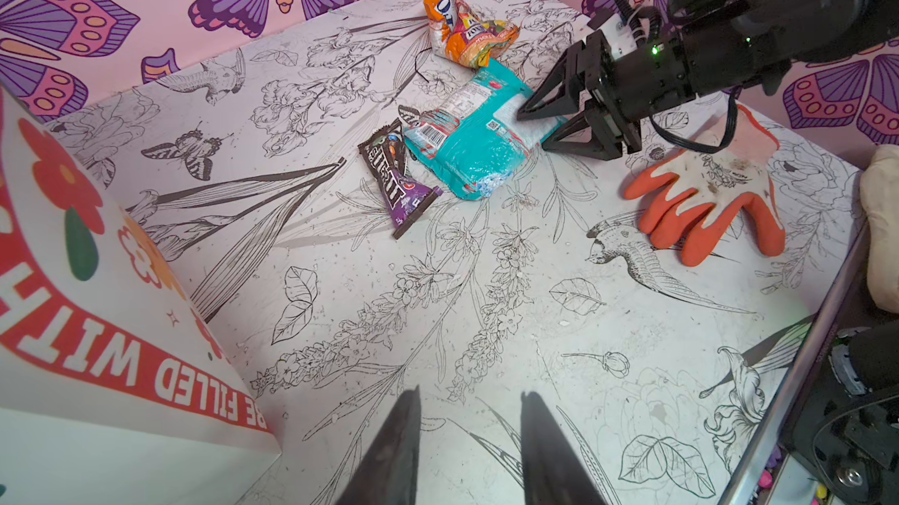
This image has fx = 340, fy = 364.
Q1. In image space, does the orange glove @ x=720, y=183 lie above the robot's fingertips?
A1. yes

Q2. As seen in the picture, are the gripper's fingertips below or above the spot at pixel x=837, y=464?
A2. above

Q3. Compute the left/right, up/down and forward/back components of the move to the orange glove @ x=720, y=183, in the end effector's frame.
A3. 0.265 m right / 0.046 m down / 0.276 m forward

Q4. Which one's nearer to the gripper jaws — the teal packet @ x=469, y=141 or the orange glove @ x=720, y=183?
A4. the teal packet

